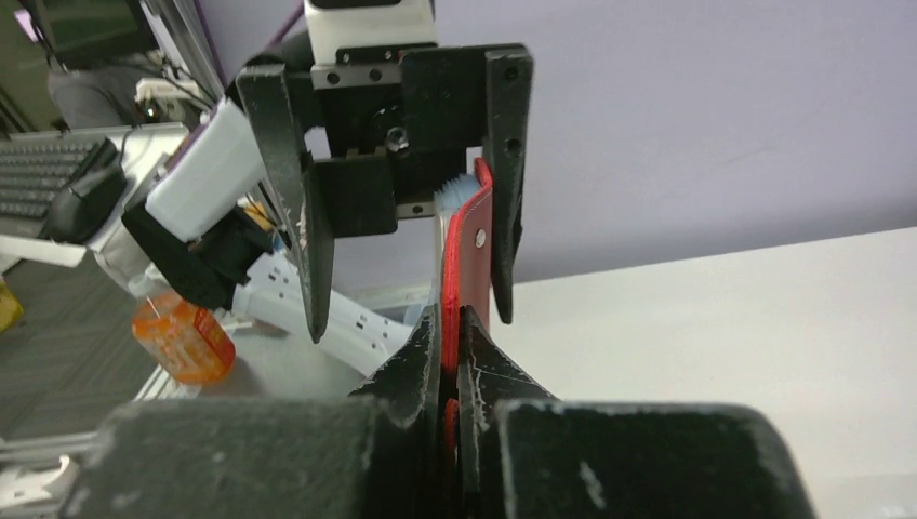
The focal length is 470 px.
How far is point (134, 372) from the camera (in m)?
2.078
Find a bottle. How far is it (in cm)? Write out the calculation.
Location: (180, 332)
Opposite edges: (129, 282), (223, 376)
Apparent size = √((223 − 129)² + (376 − 282)²) = 133 px
Actual size ≈ 20.1 cm
Depth = focal length × actual size ÷ apparent size = 470 × 20.1 ÷ 133 = 71.0 cm
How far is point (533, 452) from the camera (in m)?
0.032
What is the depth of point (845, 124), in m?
0.640
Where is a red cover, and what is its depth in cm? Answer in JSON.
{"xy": [469, 216], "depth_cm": 14.9}
